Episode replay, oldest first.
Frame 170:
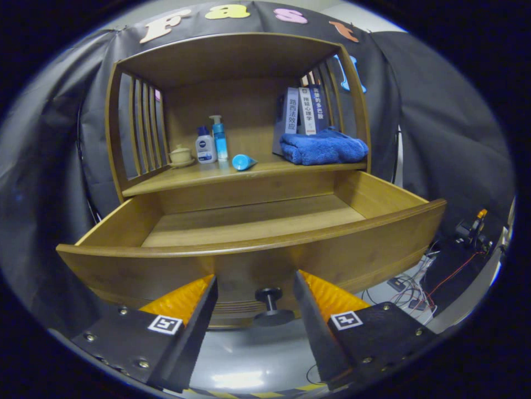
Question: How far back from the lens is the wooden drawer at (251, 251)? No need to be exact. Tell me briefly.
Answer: About 5 inches from the camera.

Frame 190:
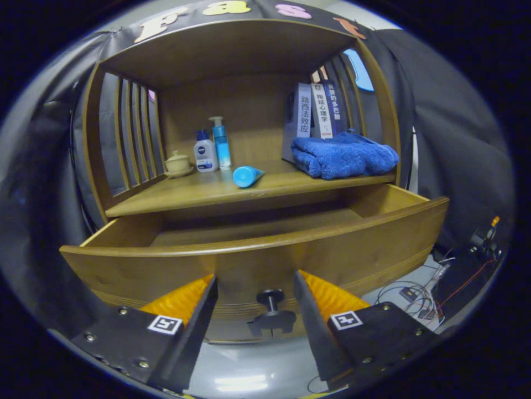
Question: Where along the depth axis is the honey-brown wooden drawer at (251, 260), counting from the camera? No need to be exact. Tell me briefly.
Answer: About 5 inches.

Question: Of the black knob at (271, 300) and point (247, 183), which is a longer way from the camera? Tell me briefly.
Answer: Point (247, 183) is the farther one.

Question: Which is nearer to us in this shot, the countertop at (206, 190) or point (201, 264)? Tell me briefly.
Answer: Going with point (201, 264).

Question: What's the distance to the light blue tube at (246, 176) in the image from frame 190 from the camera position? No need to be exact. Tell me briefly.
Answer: 10 inches or so.

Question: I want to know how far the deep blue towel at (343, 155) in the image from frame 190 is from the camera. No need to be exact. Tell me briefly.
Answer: About 10 inches.

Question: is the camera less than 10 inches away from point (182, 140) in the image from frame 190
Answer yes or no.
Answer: no

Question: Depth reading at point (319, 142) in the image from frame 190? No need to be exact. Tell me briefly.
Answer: About 13 inches from the camera.

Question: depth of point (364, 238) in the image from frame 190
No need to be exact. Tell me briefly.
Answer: Roughly 6 inches from the viewpoint.

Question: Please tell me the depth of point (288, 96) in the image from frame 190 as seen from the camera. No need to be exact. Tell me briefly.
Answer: The camera is 19 inches from point (288, 96) in the image from frame 190.

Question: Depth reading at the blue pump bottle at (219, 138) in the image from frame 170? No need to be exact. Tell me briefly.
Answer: It's roughly 22 inches from the lens.

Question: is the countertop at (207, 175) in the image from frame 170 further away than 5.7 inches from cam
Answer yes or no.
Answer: yes

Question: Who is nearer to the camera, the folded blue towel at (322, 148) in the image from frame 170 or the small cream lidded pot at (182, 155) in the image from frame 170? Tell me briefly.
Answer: The folded blue towel is closest.

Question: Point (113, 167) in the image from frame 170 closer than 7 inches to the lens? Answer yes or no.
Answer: no

